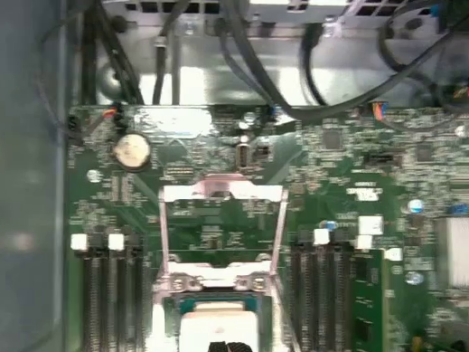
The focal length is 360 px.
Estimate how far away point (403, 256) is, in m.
0.219
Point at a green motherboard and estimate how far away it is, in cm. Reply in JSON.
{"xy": [365, 290], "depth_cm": 19.7}
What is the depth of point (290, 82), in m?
0.237
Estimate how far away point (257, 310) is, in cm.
21.0
